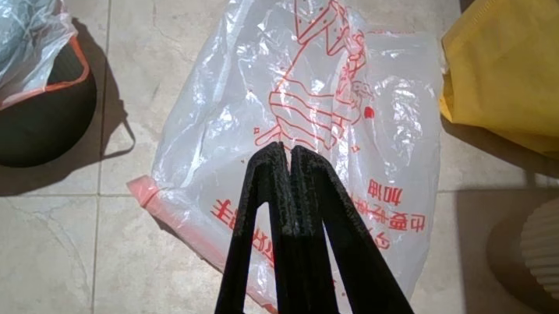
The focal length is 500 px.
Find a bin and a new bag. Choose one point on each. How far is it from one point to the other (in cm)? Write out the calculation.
Bin: at (22, 125), depth ≈ 55.5 cm
New bag: at (295, 79), depth ≈ 63.0 cm
Difference in the image plane ≈ 31.8 cm
Depth difference = 63.0 - 55.5 = 7.5 cm
Distance = √(difference in the image plane² + depth difference²) = √(31.8² + 7.5²) = 32.7 cm
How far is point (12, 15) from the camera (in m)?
0.465
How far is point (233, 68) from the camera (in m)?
0.621
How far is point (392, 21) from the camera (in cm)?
71.6
